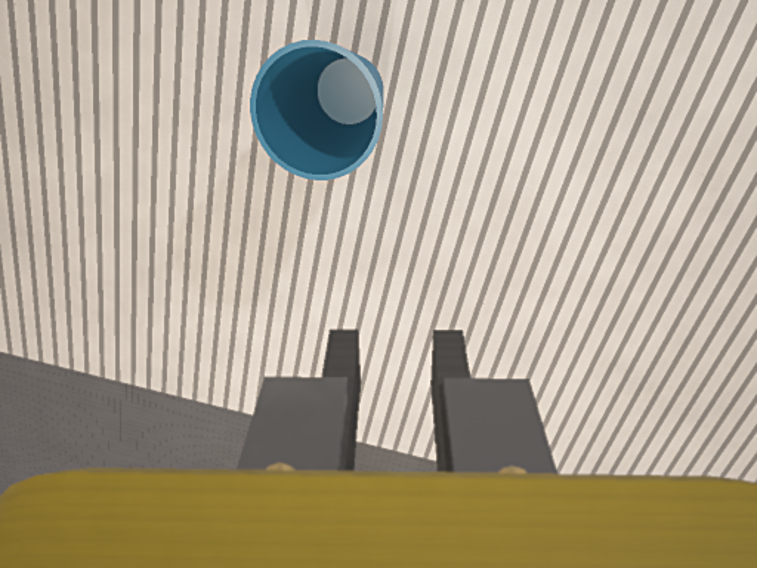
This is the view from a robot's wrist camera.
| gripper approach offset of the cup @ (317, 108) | 25.9 cm |
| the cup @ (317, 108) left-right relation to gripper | left |
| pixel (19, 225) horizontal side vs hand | left |
